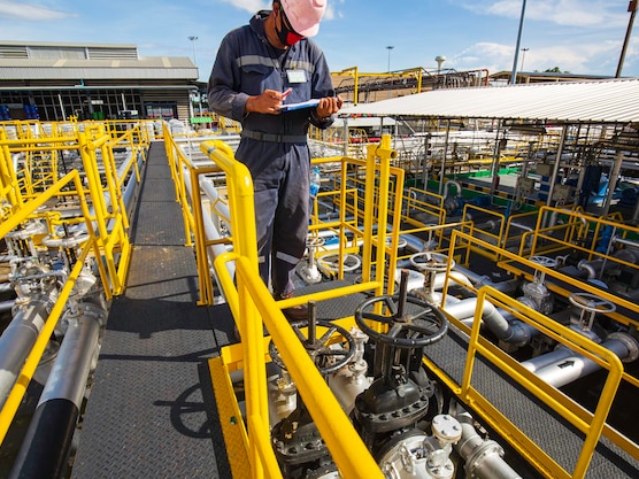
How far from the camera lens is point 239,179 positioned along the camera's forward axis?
4.38 ft

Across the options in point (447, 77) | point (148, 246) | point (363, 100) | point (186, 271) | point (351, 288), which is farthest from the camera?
point (363, 100)

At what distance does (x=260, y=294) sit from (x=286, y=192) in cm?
162

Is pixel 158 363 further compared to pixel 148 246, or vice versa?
pixel 148 246

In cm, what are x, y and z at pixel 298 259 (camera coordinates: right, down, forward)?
(-17, 15, 294)

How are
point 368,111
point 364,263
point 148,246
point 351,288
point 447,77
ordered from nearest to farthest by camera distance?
point 351,288, point 364,263, point 148,246, point 368,111, point 447,77

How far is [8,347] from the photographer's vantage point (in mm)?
3151

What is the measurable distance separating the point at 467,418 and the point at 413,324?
4.05 feet

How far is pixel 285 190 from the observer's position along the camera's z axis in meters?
2.60

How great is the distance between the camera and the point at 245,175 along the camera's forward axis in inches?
54.0

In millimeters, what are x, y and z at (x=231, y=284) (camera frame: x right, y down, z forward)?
(-360, 183, 1513)

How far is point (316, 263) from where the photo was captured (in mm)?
6682

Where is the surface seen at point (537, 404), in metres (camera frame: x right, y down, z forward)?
(1.63, 1.24, 2.88)

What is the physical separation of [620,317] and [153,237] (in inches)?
258

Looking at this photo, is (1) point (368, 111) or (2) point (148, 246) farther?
(1) point (368, 111)

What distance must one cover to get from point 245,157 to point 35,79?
3501 cm

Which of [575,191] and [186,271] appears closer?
[186,271]

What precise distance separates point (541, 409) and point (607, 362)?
0.88 m

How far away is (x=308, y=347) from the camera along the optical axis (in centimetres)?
186

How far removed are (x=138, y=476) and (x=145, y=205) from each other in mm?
5564

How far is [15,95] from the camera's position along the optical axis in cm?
2774

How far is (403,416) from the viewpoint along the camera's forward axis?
200 cm

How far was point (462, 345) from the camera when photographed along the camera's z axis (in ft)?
11.1
